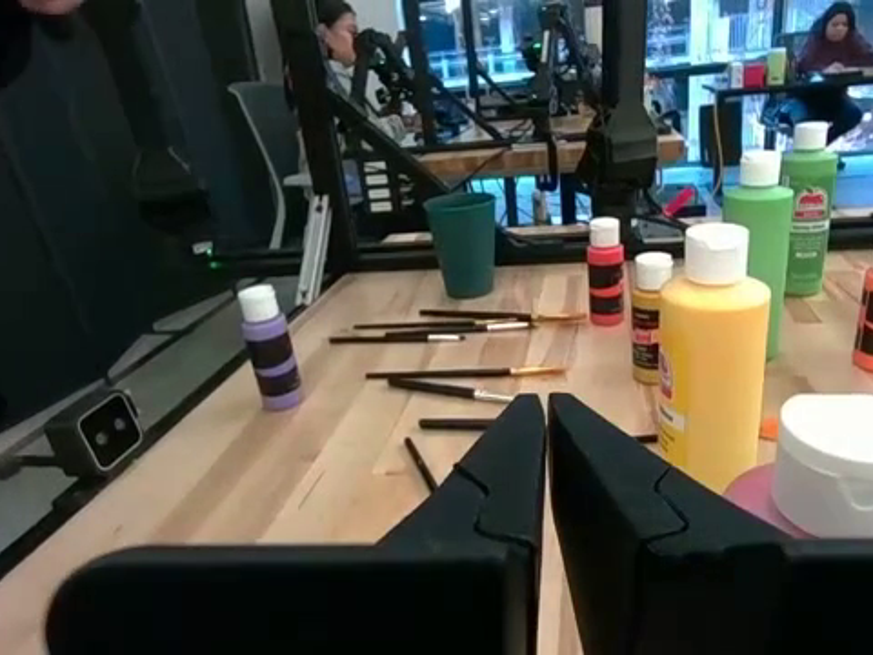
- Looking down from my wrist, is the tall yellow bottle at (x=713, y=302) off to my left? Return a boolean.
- false
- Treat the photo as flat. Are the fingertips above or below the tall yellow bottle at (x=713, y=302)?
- The fingertips appear below the tall yellow bottle at (x=713, y=302) in the photo.
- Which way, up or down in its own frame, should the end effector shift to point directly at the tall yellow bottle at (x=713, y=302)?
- Move the gripper down.
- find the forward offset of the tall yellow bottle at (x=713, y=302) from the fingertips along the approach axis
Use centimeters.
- Still 15.1 cm.
